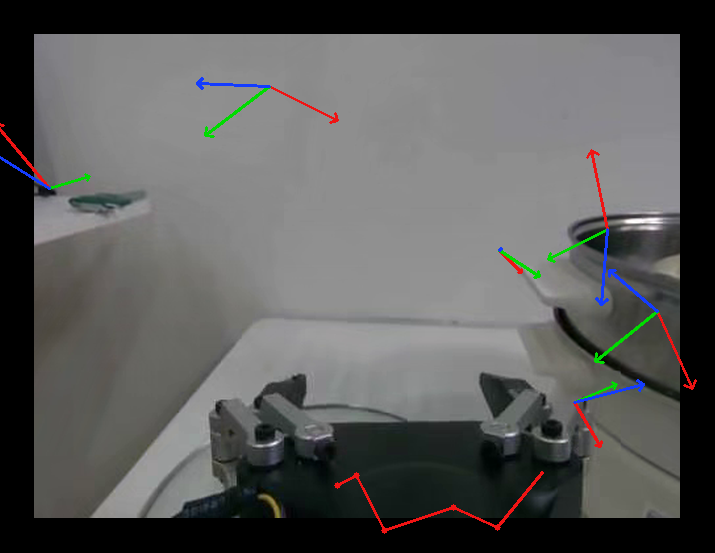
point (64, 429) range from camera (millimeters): 884
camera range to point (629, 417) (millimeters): 278
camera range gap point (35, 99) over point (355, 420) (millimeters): 221
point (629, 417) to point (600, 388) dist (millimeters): 26
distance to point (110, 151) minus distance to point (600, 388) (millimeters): 395
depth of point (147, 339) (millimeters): 791
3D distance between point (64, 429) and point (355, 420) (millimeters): 742
